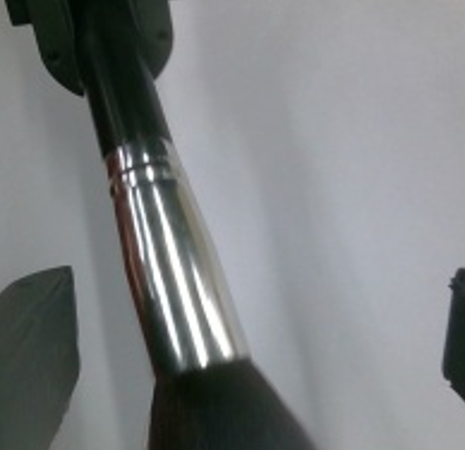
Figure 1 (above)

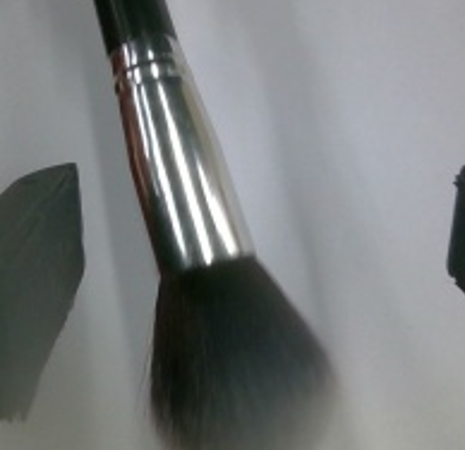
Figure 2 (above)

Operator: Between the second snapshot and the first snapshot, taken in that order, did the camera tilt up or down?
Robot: up
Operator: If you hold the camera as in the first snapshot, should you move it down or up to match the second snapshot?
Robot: down
